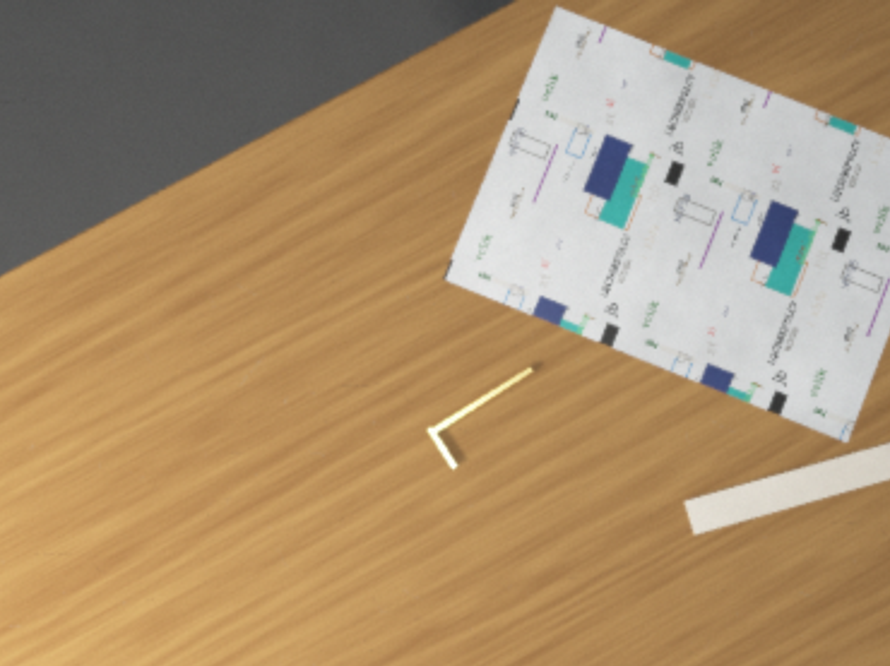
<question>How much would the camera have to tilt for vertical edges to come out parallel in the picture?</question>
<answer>80°</answer>
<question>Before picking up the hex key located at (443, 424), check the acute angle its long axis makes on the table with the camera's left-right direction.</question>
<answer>33°</answer>
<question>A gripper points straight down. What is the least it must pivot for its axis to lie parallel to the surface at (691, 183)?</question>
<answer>90°</answer>
